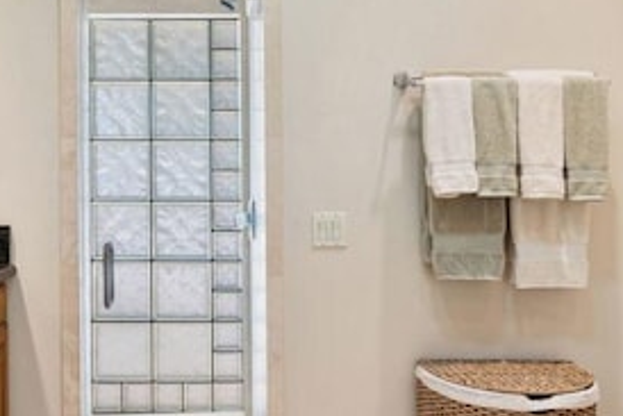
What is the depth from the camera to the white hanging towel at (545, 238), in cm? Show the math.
Edge pixels: (550, 199), (550, 289)
Physical span across the line of sight ≈ 29.0 cm
Span in the image = 289 − 199 = 90 px
Focal length ≈ 620 px
Distance from the camera = focal length × physical span / span in the image = 620 × 29.0 / 90 = 199.8 cm
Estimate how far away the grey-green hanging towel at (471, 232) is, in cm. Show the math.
Edge pixels: (466, 196), (466, 281)
Physical span across the line of sight ≈ 27.3 cm
Span in the image = 281 − 196 = 85 px
Distance from the camera = focal length × physical span / span in the image = 620 × 27.3 / 85 = 199.1 cm
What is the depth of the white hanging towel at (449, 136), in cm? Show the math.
Edge pixels: (444, 75), (453, 198)
Physical span across the line of sight ≈ 38.5 cm
Span in the image = √((453 − 444)² + (198 − 75)²) = 123 px
Distance from the camera = focal length × physical span / span in the image = 620 × 38.5 / 123 = 194.1 cm
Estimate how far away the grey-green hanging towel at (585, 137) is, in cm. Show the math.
Edge pixels: (585, 75), (585, 201)
Physical span across the line of sight ≈ 39.3 cm
Span in the image = 201 − 75 = 126 px
Distance from the camera = focal length × physical span / span in the image = 620 × 39.3 / 126 = 193.4 cm
